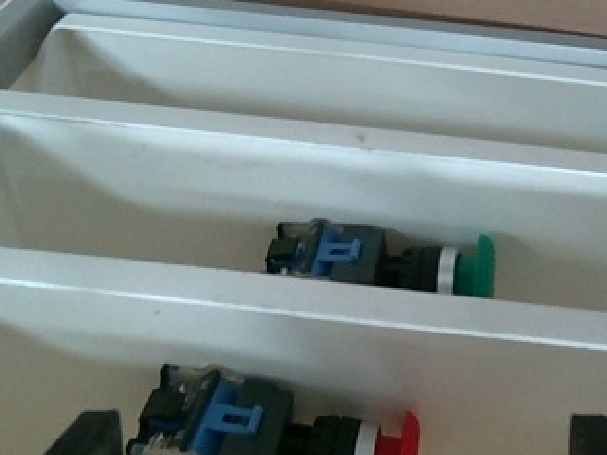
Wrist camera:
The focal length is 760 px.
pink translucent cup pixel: pink translucent cup not found
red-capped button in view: yes
